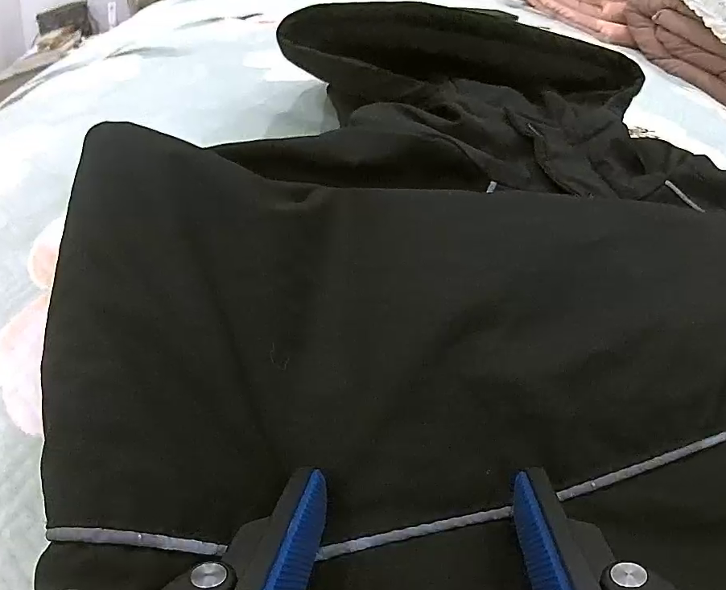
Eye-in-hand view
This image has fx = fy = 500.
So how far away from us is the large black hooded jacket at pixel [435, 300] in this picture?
0.157 m.

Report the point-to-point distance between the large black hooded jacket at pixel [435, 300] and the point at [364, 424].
0.047 m.

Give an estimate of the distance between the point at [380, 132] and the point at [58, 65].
0.715 m.

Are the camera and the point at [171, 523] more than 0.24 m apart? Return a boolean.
False

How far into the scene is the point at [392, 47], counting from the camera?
0.346 m.

